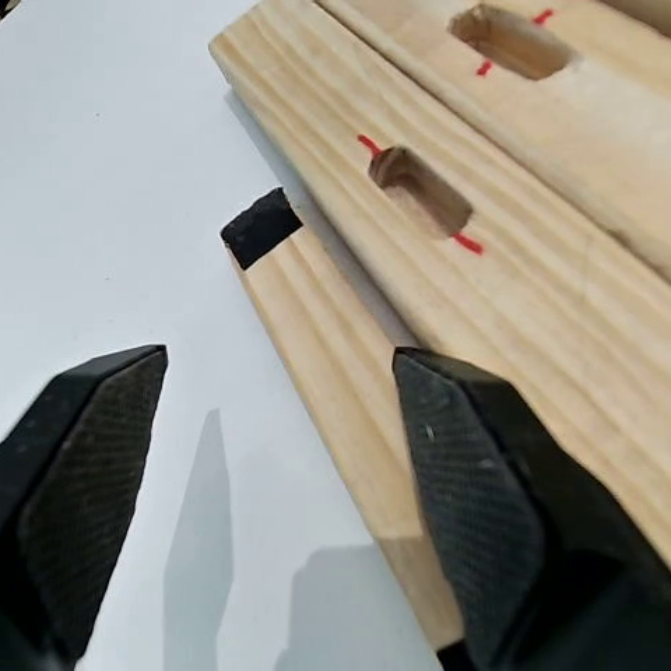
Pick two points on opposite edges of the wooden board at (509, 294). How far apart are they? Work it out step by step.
True size ~ 3.9 cm
Opposite edges: (451, 354), (584, 217)
Size in pixels = sqrt((584 - 451)**2 + (354 - 217)**2) = 191 px
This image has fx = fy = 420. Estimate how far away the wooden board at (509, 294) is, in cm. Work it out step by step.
Distance from the camera = focal length * true size / size in pixels = 420 * 3.9 / 191 = 8.6 cm
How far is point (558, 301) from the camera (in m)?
0.085
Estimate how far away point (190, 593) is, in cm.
11.1
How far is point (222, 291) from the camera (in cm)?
14.4
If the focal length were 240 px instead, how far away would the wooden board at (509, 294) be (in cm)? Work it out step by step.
Distance from the camera = focal length * true size / size in pixels = 240 * 3.9 / 191 = 4.9 cm
